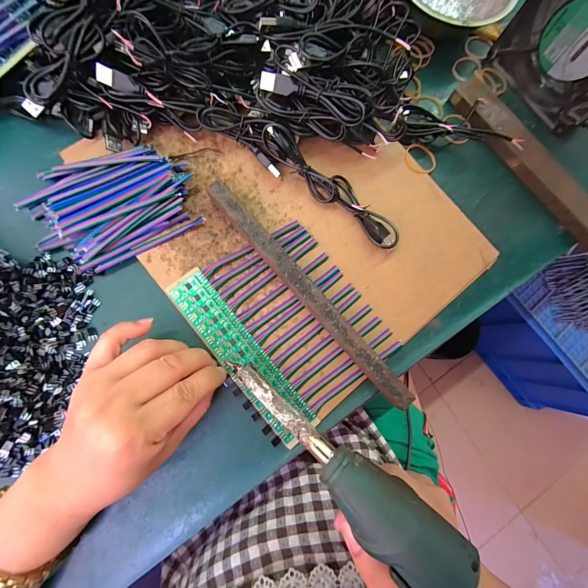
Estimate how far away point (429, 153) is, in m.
0.285
